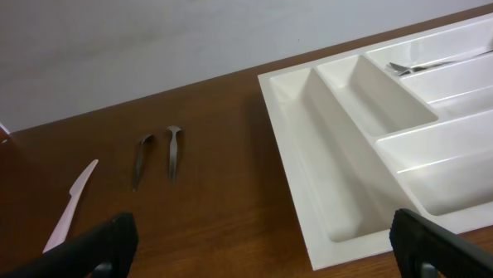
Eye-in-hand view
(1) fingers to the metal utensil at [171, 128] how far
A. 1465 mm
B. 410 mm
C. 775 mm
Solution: B. 410 mm
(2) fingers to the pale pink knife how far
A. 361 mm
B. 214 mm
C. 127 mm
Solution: A. 361 mm
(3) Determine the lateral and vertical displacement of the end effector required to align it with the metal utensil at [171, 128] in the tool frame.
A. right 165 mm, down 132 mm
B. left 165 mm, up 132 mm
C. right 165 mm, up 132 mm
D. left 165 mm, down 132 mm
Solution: D. left 165 mm, down 132 mm
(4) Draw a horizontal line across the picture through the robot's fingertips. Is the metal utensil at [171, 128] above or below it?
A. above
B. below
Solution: A. above
